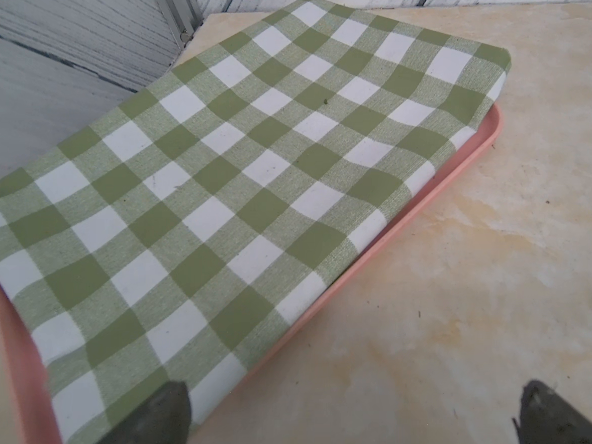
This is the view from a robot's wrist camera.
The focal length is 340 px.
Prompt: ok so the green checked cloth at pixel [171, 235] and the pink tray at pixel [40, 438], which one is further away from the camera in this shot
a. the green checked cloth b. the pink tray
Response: a. the green checked cloth

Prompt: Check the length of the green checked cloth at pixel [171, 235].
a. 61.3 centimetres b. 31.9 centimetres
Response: b. 31.9 centimetres

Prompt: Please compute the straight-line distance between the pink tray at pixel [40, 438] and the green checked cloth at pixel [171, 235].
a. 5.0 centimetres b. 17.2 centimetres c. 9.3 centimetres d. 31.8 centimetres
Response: c. 9.3 centimetres

